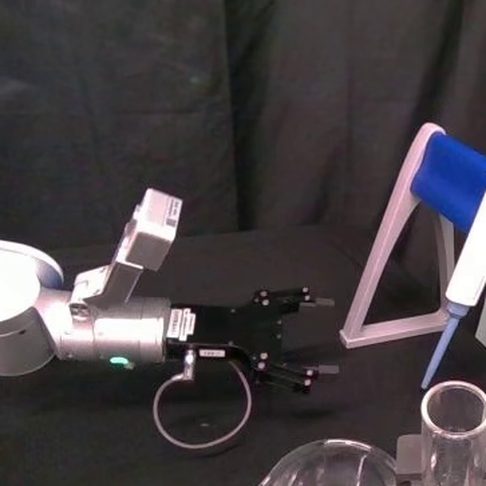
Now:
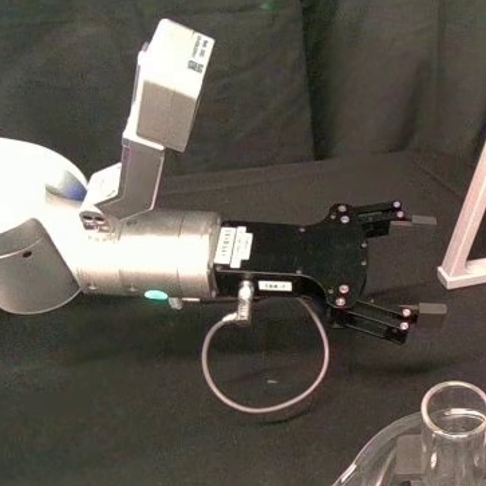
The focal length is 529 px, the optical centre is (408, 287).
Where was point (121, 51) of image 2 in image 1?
[71, 140]
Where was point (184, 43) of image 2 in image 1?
[163, 206]
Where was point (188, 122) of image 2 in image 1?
[163, 254]
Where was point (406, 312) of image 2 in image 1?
[309, 372]
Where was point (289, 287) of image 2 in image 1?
[223, 353]
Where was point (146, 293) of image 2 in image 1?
[111, 359]
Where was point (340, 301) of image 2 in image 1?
[261, 365]
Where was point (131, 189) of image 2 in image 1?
[113, 290]
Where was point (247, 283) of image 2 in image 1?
[190, 351]
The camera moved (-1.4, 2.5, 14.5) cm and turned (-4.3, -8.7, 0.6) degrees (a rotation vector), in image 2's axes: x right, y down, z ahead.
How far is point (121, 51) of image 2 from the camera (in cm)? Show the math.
In image 1: (71, 140)
Lens distortion: small
Corrected for the turn = (71, 140) rotated by (4.3, 8.7, -0.6) degrees = (167, 113)
Disparity in y = 113 − 51 = 62 px
Pixels from centre = 113 − 287 = -174 px
Depth = (focal length × move down − pixels from centre × move ahead) ÷ disparity = (529 × 2.5 − (-174) × 14.5) ÷ 62 = (1322.5 − (-2523)) ÷ 62 = 3845.5 ÷ 62 = 62.0 cm
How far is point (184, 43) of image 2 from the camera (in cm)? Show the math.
In image 1: (163, 206)
Lens distortion: small
Corrected for the turn = (163, 206) rotated by (4.3, 8.7, -0.6) degrees = (251, 173)
Disparity in y = 173 − 43 = 130 px
Pixels from centre = 173 − 287 = -114 px
Depth = (focal length × move down − pixels from centre × move ahead) ÷ disparity = (529 × 2.5 − (-114) × 14.5) ÷ 130 = (1322.5 − (-1653)) ÷ 130 = 2975.5 ÷ 130 = 22.9 cm
